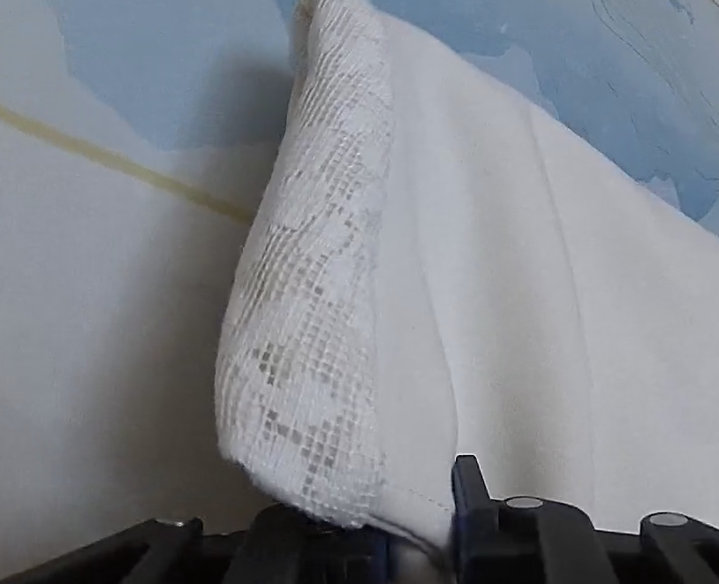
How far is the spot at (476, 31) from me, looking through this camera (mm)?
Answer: About 267 mm from the camera.
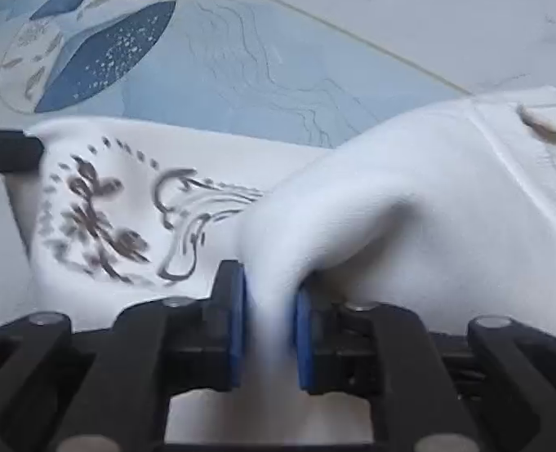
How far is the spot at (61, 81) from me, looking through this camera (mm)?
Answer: About 609 mm from the camera.
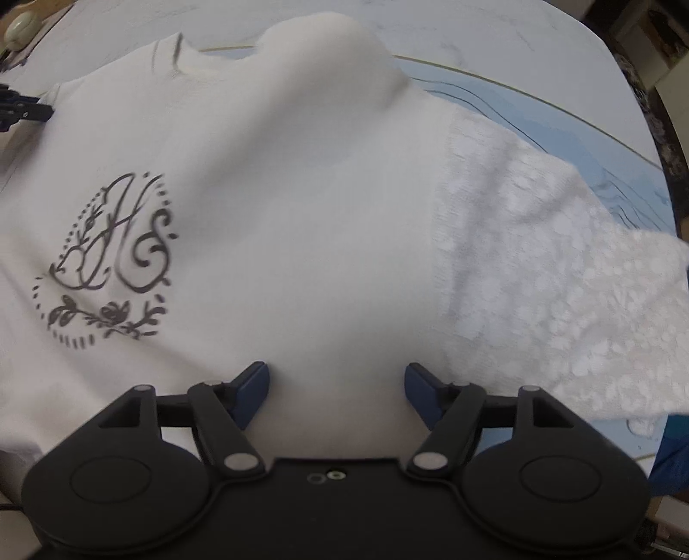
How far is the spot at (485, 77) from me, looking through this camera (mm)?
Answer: About 201 mm from the camera.
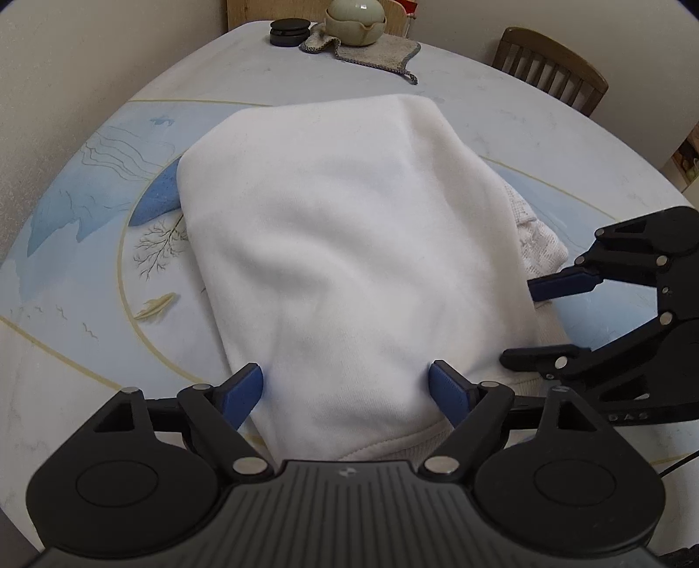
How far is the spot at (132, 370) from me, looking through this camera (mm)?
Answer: About 174 mm from the camera.
